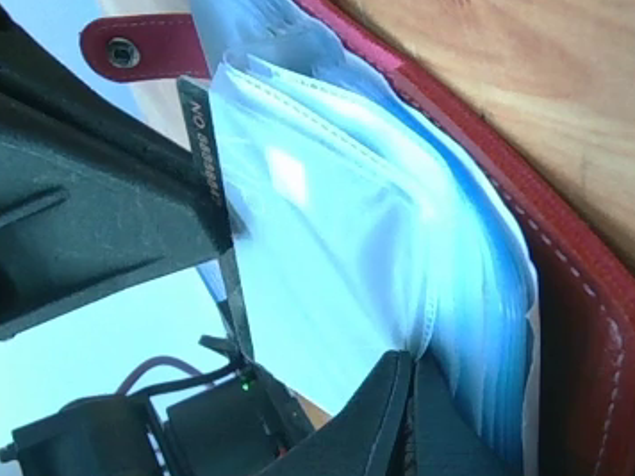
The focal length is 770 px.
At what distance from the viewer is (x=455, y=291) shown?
0.11 metres

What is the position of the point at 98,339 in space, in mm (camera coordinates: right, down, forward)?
(-205, 99, 773)

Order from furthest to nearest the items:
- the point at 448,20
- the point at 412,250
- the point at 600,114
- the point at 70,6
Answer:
1. the point at 70,6
2. the point at 412,250
3. the point at 448,20
4. the point at 600,114

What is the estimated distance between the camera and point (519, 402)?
0.306 feet

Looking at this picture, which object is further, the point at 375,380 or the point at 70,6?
the point at 70,6

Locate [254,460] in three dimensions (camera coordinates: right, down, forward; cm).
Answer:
(-3.6, 13.4, 46.8)

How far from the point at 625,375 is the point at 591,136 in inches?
1.01

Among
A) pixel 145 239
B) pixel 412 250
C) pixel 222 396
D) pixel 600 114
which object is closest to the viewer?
pixel 600 114

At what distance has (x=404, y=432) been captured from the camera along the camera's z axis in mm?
103

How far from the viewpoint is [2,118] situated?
0.555ft

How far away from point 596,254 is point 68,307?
136mm

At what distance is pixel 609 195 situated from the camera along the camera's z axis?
77 millimetres

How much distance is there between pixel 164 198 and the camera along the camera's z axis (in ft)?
0.53

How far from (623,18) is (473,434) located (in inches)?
2.21

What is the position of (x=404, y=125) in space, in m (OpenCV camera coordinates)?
(0.012, -0.015, 0.106)

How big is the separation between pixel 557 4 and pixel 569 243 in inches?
0.99

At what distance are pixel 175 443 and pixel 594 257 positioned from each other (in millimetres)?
424

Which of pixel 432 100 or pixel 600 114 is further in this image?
pixel 432 100

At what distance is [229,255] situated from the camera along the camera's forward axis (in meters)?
0.17

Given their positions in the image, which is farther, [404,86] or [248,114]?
[248,114]

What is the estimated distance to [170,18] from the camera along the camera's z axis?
0.23 m

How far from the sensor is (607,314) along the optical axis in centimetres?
7.7

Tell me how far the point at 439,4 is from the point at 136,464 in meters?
0.40
